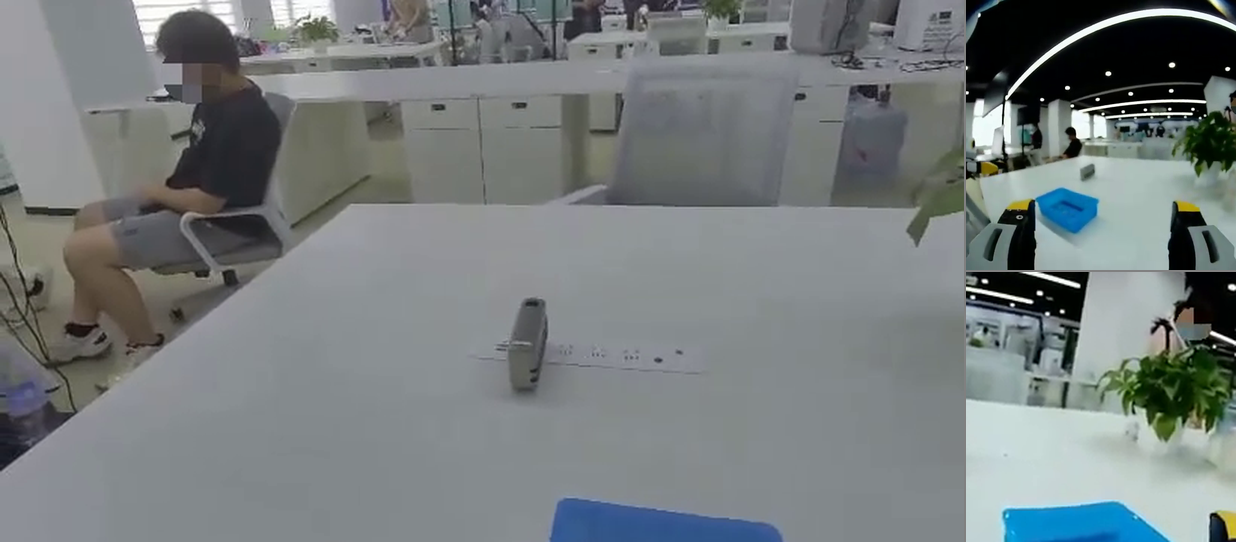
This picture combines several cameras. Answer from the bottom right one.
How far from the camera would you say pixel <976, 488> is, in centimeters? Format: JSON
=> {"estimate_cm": 43.2}
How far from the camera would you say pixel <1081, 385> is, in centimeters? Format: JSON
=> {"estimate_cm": 339.4}
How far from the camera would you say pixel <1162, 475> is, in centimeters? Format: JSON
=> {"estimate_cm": 68.4}
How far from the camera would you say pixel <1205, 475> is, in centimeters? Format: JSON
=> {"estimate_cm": 72.1}
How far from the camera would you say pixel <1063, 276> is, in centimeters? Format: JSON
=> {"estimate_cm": 457.6}
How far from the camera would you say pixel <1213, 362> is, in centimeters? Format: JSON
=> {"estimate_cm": 78.6}
